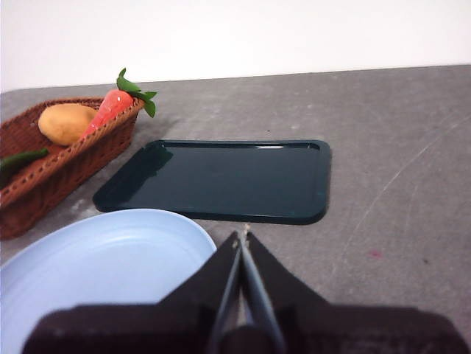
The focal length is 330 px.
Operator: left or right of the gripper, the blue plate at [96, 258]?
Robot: Left, judging by the image.
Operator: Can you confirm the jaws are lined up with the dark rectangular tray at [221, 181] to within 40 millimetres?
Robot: No
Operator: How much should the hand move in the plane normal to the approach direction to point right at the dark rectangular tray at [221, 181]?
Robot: The gripper should go 2.2 centimetres to the left and 7.5 centimetres down.
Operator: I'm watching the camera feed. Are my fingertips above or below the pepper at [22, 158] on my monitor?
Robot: In the frame, the fingertips are below the pepper at [22, 158].
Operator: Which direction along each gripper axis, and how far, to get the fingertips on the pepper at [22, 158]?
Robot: The TCP reaches the pepper at [22, 158] after a tool-frame translation of 30.2 centimetres to the left, 7.1 centimetres down and 32.3 centimetres forward.
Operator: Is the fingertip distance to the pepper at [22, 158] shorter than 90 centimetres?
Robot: Yes
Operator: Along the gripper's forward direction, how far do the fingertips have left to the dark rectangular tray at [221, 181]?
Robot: 24.8 centimetres from the fingertips.
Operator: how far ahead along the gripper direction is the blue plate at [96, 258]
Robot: 15.0 centimetres from the fingertips.
